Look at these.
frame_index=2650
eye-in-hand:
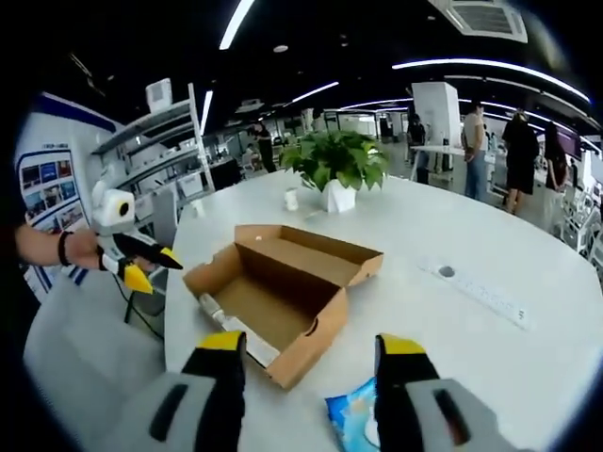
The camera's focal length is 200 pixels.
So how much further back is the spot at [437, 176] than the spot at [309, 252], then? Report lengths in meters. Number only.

3.14

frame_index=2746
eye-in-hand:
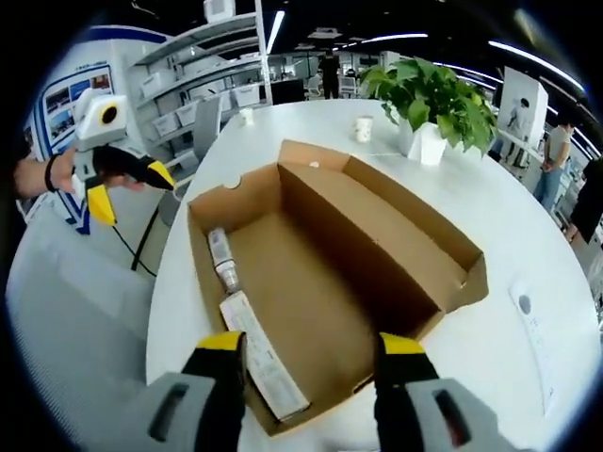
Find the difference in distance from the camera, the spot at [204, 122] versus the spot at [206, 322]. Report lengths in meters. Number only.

0.64

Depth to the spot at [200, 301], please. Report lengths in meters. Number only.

0.24

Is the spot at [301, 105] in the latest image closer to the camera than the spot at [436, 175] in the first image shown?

yes

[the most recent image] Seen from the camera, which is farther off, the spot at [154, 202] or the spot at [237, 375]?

spot at [154, 202]

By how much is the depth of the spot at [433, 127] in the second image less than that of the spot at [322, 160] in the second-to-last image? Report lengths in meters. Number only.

0.23

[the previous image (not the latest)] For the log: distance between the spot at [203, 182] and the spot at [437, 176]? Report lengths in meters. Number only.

4.47

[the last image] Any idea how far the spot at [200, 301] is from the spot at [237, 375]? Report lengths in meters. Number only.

0.21

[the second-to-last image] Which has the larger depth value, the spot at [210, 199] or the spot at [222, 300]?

spot at [210, 199]

